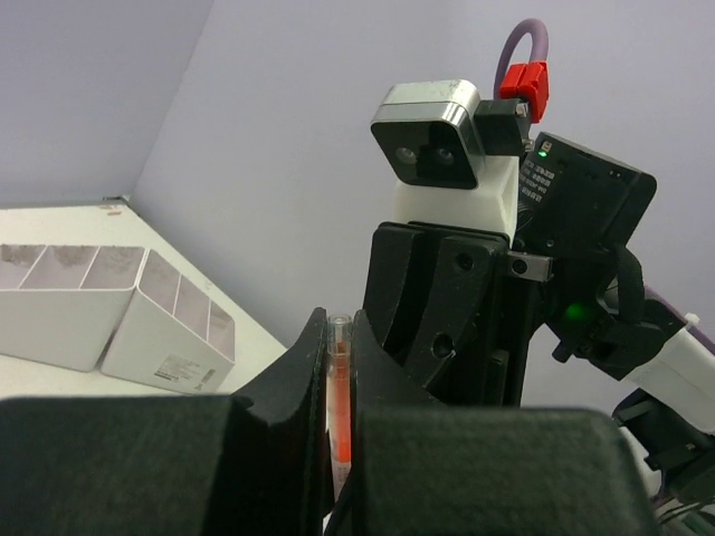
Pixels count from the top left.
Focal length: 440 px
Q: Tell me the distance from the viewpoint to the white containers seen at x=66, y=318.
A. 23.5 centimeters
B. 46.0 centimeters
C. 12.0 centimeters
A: B. 46.0 centimeters
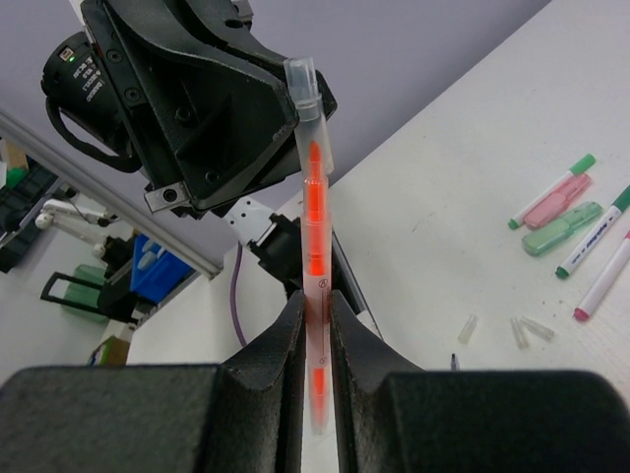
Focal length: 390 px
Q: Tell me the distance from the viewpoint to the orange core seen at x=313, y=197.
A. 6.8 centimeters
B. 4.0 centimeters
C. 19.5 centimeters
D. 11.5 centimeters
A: D. 11.5 centimeters
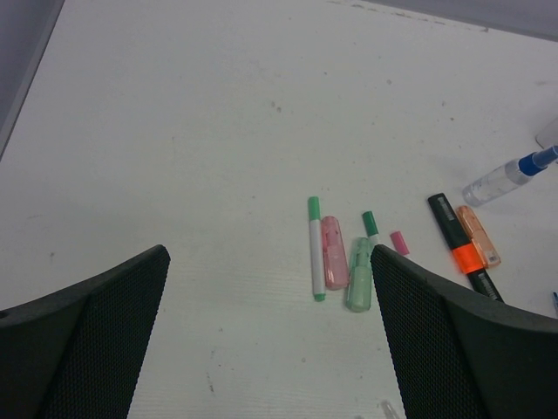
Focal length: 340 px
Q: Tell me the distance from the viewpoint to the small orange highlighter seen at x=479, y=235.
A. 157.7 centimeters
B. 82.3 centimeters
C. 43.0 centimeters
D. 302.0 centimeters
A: C. 43.0 centimeters
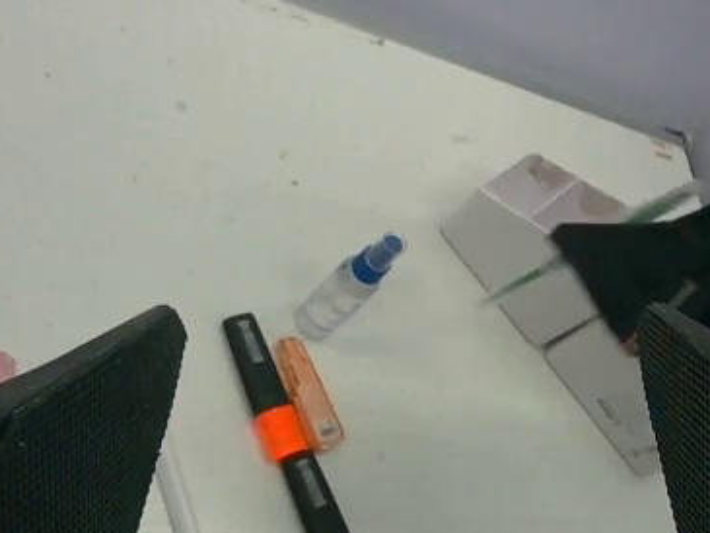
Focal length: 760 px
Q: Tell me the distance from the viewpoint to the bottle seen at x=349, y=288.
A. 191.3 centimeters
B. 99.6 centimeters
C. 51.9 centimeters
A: C. 51.9 centimeters
